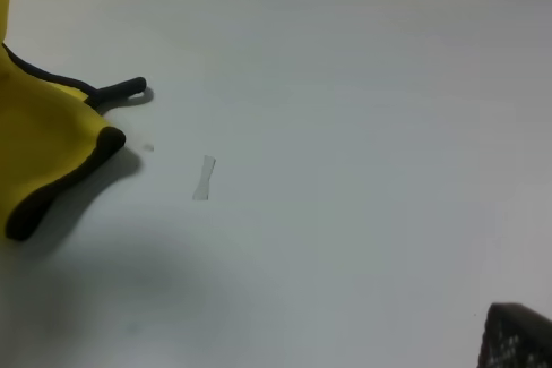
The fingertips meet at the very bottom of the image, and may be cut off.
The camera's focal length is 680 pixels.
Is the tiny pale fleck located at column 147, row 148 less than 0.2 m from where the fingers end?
no
